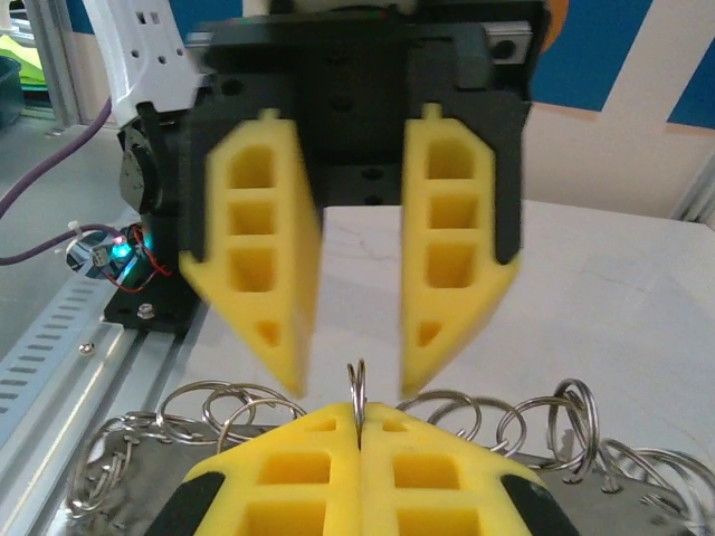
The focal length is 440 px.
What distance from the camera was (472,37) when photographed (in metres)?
0.10

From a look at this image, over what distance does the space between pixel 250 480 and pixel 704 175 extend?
903 mm

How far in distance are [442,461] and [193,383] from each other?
0.889 ft

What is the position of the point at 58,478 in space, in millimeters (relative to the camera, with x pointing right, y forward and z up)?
(-177, 259, -125)

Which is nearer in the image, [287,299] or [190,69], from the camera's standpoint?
[287,299]

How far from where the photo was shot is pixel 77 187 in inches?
20.42

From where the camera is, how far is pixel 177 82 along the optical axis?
0.33 m

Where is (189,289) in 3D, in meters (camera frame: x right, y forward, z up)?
(-0.147, 0.387, -0.019)

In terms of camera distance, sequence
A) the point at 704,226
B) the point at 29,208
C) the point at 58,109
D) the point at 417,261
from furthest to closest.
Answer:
the point at 704,226 > the point at 58,109 > the point at 29,208 > the point at 417,261

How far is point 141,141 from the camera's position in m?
0.33

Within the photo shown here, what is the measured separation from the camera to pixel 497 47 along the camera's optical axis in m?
0.12

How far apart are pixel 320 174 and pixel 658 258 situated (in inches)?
23.95

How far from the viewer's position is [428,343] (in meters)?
0.09

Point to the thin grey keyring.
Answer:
(358, 385)

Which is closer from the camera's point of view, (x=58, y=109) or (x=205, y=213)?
(x=205, y=213)

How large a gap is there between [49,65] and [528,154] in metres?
0.71

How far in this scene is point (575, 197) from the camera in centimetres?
74.3

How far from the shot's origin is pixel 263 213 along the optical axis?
0.338ft
